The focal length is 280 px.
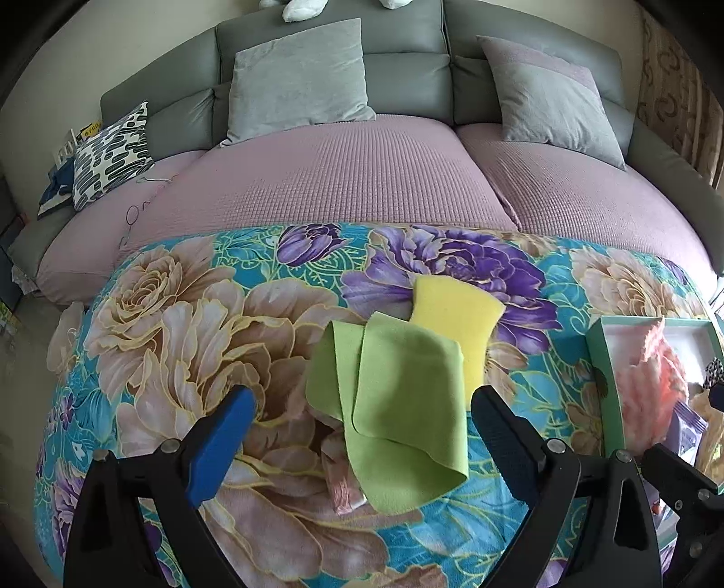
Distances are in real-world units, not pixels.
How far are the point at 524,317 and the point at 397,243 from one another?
0.149m

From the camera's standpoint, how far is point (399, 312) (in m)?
0.236

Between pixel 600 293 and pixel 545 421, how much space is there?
0.574 ft

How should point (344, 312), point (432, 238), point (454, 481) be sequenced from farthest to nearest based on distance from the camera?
point (432, 238) → point (344, 312) → point (454, 481)

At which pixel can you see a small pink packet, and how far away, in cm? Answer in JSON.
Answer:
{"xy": [346, 489], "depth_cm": 14.1}

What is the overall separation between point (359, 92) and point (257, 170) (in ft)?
1.175

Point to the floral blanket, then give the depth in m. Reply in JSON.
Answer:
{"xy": [190, 326], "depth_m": 0.238}

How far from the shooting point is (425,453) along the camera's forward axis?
124 mm

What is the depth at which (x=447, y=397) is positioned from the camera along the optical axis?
12.5 centimetres

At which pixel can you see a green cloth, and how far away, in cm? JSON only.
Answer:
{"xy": [394, 407], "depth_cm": 13.8}

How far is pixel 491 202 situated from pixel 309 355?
0.347 metres

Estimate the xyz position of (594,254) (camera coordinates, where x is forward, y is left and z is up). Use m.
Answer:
(0.264, -0.307, 0.075)

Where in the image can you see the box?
[602,362]

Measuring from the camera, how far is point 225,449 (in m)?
0.080

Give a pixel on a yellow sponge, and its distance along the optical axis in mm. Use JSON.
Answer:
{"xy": [457, 326], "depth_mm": 190}

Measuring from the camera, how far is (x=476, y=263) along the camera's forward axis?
26.2cm

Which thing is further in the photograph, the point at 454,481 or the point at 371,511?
the point at 371,511

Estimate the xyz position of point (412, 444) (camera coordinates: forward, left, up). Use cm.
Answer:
(12.8, -2.6, -6.7)

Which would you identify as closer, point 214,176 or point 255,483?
point 255,483

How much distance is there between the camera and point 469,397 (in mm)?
165

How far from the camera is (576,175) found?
0.387 meters

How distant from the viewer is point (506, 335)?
0.702 feet
